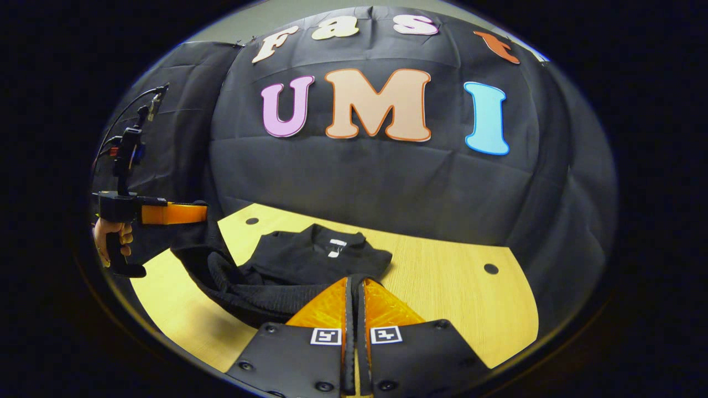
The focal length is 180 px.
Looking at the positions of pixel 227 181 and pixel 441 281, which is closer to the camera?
pixel 441 281

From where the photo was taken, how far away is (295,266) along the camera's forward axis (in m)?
0.366

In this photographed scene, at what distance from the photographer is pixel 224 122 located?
616 millimetres

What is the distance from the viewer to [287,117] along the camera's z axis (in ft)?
1.946

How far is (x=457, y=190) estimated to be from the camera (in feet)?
1.687

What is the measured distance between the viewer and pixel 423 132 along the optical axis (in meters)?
0.478

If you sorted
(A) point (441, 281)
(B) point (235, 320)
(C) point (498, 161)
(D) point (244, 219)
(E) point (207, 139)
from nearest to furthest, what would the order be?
(B) point (235, 320) → (A) point (441, 281) → (C) point (498, 161) → (D) point (244, 219) → (E) point (207, 139)

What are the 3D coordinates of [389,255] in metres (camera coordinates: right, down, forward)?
(0.095, 0.105, 0.425)

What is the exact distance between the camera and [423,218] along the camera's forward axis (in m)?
0.591

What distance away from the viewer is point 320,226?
1.898 feet

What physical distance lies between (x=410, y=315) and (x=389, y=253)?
35.7cm

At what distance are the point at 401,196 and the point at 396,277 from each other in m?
0.324

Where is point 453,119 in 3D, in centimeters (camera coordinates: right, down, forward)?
(32.2, -34.1, 42.3)

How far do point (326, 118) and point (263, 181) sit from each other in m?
0.416

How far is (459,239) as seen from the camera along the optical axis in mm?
569

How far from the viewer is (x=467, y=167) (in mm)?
472

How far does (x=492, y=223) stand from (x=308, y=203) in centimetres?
71.4

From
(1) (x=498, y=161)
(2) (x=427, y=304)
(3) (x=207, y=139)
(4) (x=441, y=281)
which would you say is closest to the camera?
(2) (x=427, y=304)

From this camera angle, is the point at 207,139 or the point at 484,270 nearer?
the point at 484,270

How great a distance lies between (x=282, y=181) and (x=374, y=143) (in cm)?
41.8

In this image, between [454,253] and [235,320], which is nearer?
[235,320]

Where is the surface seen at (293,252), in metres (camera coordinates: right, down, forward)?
(-0.135, 0.097, 0.415)

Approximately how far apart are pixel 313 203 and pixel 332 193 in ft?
0.334
